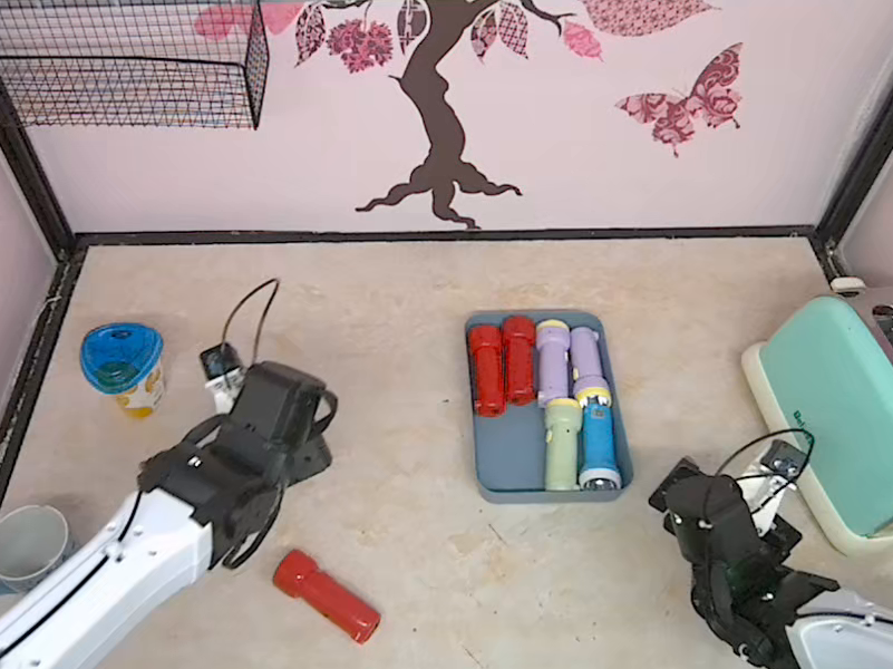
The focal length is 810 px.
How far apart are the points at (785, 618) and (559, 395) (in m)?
0.42
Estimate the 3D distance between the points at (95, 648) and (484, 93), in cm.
85.6
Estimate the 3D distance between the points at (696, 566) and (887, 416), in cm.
28.2
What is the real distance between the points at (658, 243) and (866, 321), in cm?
38.9
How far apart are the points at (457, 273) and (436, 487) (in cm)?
35.5
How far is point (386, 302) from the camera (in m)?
1.16
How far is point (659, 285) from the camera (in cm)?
118.3
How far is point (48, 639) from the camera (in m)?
0.46
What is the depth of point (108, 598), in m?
0.49
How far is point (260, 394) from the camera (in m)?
0.64
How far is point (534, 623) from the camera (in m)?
0.88
